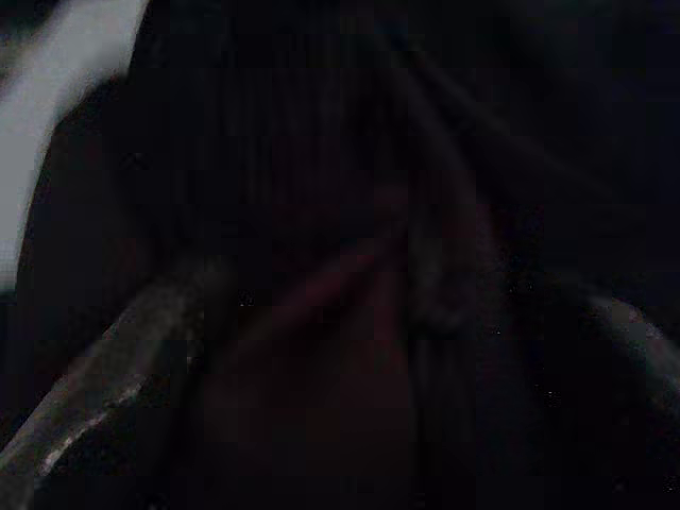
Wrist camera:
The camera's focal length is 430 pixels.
Camera distance of the point at (286, 423)? Tell me briefly. Answer: The point at (286, 423) is at a depth of 78 millimeters.
I want to know how far the point at (361, 260) is from the camera. Tell me briefly. Answer: The camera depth at the point at (361, 260) is 96 millimeters.
What's the z-distance of the point at (477, 322) from the camera? Answer in a sentence. Answer: Relative to the camera, the point at (477, 322) sits at a depth of 85 millimeters.
Tell me the distance from the viewpoint to the point at (191, 446). Answer in a sentence. Answer: From the lens, the point at (191, 446) is about 72 millimeters away.
